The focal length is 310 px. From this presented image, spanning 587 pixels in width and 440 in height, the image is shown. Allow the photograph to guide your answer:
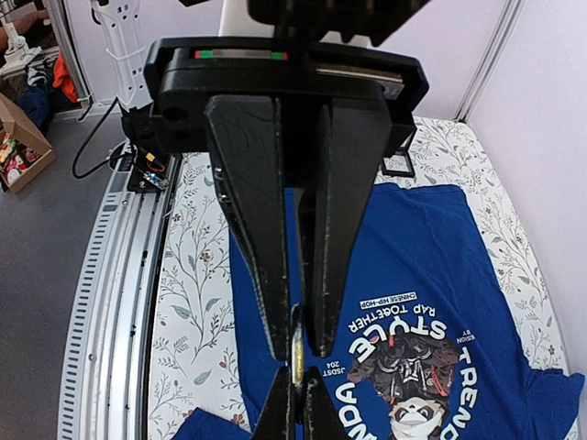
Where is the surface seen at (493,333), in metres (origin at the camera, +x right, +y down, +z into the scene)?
(0.327, 0.189, 0.418)

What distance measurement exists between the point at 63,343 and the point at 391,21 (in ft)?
1.735

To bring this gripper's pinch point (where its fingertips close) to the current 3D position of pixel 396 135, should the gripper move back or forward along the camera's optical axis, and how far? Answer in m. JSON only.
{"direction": "forward", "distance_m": 0.027}

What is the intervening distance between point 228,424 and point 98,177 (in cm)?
50.5

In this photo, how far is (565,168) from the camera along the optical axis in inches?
17.50

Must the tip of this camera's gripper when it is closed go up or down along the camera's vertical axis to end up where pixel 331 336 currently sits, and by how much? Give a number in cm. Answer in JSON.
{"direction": "up", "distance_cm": 1.8}

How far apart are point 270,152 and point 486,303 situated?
521 mm

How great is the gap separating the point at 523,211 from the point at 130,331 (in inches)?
30.97

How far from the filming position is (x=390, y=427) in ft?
1.111

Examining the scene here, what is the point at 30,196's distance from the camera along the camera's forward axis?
497 mm

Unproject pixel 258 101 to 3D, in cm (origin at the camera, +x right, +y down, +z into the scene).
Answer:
(-1.0, -3.2, 8.1)

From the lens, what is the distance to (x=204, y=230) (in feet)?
1.612

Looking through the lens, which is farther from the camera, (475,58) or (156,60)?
(475,58)

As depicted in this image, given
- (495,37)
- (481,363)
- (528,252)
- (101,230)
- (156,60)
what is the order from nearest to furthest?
1. (156,60)
2. (481,363)
3. (101,230)
4. (528,252)
5. (495,37)

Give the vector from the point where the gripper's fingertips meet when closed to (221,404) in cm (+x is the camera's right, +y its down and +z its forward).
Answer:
(-9.6, 18.8, 25.3)

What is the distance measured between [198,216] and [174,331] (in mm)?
195

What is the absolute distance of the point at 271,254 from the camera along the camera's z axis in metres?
0.082

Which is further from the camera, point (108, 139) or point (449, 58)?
point (449, 58)

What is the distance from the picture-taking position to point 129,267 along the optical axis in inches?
17.39

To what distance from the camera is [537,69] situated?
0.477 metres

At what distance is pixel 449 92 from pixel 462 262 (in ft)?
1.629

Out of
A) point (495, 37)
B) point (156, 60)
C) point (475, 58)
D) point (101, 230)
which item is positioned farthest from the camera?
point (475, 58)

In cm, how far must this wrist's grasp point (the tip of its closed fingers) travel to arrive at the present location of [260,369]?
32.2

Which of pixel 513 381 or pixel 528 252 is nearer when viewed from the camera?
pixel 513 381

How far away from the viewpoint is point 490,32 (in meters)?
0.567

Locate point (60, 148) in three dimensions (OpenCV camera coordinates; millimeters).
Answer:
(-547, -164, 578)

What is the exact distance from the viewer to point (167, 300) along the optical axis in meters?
0.420
